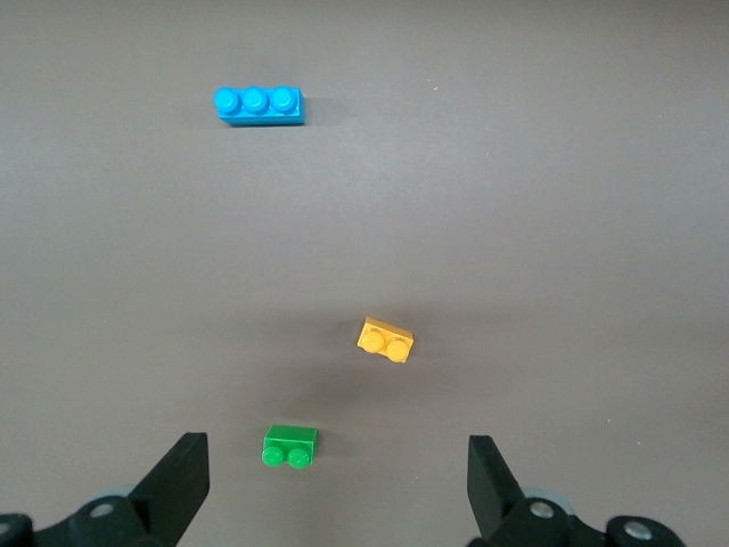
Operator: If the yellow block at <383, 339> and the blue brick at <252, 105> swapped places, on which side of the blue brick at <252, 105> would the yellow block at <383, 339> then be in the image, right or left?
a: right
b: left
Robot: b
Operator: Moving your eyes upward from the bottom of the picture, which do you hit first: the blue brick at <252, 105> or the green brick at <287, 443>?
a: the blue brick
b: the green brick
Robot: b
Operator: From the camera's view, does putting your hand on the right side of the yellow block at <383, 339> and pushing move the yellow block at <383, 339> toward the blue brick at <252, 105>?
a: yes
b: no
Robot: a
